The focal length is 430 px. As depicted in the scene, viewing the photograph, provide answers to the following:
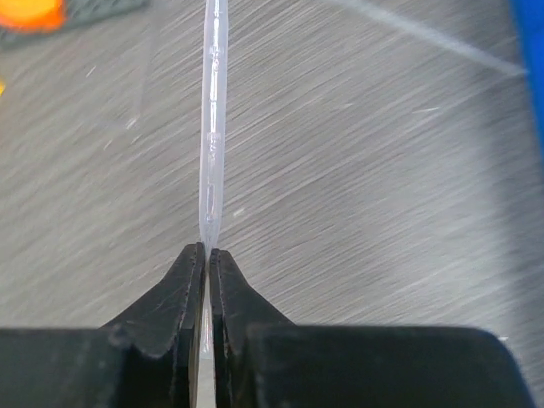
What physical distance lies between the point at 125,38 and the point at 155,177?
0.347ft

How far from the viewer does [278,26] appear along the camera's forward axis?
292 mm

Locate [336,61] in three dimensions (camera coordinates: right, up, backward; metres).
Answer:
(0.040, 0.091, -0.285)

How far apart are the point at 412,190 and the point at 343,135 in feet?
0.175

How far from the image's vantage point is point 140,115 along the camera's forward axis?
299 mm

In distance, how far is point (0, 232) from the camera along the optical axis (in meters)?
0.306

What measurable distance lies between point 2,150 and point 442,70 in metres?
0.315

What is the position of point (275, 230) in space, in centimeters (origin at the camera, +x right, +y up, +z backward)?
(0.1, -1.7, -28.2)

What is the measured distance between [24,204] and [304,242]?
21.0 cm

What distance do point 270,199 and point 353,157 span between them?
0.058 metres

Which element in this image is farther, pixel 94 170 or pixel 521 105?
pixel 94 170

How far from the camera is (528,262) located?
0.868ft

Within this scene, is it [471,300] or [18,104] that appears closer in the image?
[471,300]

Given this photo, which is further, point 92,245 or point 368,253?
point 92,245

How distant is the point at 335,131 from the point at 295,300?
0.110m

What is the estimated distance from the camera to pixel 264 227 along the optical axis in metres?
0.283

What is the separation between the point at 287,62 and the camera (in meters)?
0.289

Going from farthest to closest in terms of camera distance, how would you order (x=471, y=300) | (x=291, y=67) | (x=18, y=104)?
1. (x=18, y=104)
2. (x=291, y=67)
3. (x=471, y=300)

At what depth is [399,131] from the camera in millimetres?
278

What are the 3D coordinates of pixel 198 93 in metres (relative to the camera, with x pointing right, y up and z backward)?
(-0.051, 0.076, -0.295)

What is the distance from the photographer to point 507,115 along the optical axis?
10.70 inches

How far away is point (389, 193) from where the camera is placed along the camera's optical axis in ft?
0.905

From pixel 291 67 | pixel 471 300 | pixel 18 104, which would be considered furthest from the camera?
pixel 18 104
